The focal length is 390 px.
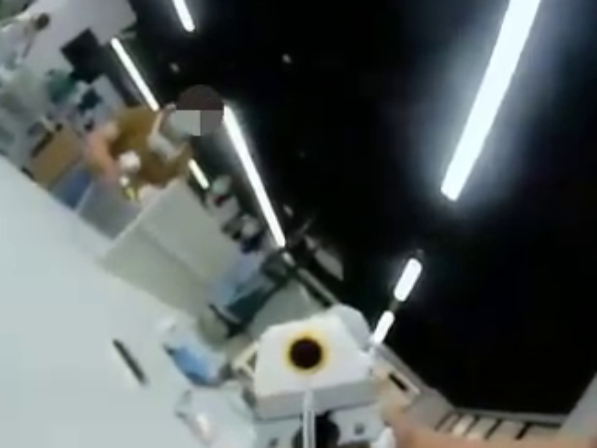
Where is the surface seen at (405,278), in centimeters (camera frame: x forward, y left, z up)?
(458.0, -129.3, -63.3)

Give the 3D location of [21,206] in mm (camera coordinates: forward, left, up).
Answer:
(815, 704, 76)

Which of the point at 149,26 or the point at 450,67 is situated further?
the point at 149,26

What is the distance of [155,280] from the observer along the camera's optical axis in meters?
1.40

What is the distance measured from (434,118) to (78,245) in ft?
8.71

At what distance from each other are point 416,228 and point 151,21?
4.50m

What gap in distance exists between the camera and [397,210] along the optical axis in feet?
13.21

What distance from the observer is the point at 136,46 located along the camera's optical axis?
4.76m

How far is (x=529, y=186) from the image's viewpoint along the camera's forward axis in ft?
8.20

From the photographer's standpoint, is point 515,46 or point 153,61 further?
point 153,61

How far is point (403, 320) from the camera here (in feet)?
17.25

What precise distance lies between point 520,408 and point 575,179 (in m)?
3.24

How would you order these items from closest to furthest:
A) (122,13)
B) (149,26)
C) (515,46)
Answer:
(515,46) → (122,13) → (149,26)

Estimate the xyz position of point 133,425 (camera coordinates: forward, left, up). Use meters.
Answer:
(0.508, 0.262, -0.302)

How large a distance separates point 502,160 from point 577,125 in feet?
2.41

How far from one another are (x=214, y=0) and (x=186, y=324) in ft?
12.10

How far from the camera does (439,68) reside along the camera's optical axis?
250.8 centimetres

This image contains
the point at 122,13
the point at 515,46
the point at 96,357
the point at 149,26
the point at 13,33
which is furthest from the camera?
the point at 149,26

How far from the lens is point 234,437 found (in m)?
0.84

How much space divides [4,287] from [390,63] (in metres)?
2.95

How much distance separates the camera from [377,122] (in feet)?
11.17

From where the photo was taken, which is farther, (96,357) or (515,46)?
(515,46)

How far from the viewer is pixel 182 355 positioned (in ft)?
3.35
